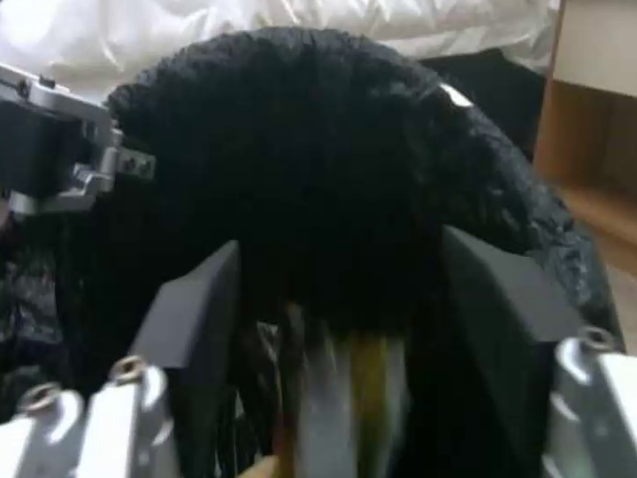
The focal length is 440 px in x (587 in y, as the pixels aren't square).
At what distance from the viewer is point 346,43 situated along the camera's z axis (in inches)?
9.64

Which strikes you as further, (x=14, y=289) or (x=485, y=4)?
(x=485, y=4)

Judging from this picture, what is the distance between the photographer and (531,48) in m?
0.99

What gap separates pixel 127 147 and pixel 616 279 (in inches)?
39.45

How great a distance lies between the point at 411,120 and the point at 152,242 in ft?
0.53

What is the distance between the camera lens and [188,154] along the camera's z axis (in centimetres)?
25.2

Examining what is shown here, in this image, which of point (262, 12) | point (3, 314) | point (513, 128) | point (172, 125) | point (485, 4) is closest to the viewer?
point (3, 314)

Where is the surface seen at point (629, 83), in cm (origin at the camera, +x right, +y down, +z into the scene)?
(62.9, -23.6, 87.7)

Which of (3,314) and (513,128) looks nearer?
(3,314)

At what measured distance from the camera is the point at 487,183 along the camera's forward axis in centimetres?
22.1

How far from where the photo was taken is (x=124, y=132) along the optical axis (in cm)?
22.9

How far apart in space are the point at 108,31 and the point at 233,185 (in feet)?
1.34

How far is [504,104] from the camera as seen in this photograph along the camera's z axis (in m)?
1.09

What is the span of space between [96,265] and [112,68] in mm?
423

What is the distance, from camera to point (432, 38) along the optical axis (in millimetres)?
845

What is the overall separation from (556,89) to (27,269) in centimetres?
112.2

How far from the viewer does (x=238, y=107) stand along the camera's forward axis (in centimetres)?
25.3

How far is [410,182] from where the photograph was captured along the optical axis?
10.12 inches

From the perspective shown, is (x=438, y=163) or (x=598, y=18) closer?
(x=438, y=163)

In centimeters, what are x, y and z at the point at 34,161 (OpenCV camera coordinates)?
(-11.6, -2.4, 17.4)

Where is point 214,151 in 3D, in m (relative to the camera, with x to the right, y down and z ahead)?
(-0.062, -0.039, 0.259)

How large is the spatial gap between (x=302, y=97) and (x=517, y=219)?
12.7cm

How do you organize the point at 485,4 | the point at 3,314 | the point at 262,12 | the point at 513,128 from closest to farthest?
the point at 3,314 → the point at 262,12 → the point at 485,4 → the point at 513,128
